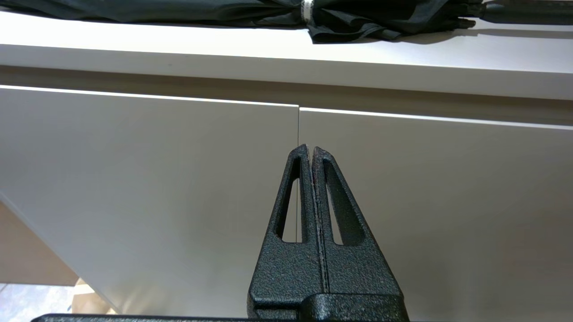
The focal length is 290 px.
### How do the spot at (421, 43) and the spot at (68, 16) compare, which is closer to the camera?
the spot at (421, 43)

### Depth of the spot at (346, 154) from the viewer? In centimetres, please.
roughly 32 centimetres

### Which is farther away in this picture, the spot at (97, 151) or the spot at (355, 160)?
the spot at (97, 151)

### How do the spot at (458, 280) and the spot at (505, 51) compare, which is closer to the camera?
the spot at (505, 51)

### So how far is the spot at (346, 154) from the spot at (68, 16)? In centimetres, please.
roughly 39 centimetres

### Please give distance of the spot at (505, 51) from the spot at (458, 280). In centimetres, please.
roughly 35 centimetres

